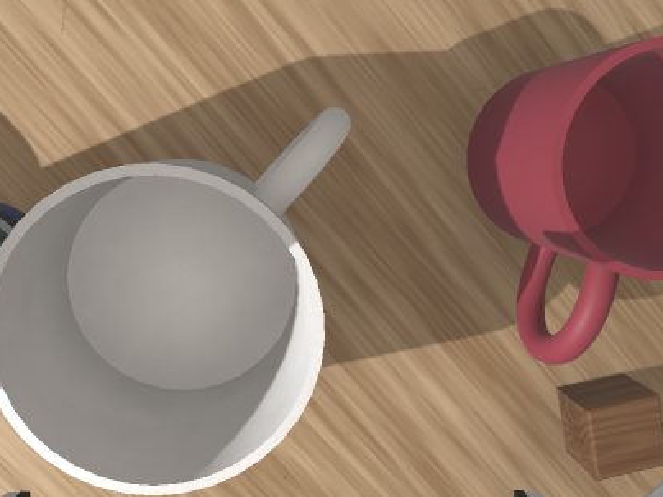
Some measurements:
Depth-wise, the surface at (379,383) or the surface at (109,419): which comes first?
The surface at (109,419)
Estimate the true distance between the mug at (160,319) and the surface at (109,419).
Approx. 0.049 meters
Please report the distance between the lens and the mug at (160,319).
Approx. 0.268 meters
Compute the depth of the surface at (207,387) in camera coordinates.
Approx. 0.273 meters
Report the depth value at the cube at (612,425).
Approx. 0.268 meters
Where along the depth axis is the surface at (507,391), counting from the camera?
Approx. 0.292 meters
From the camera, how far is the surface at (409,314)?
Approx. 0.283 meters
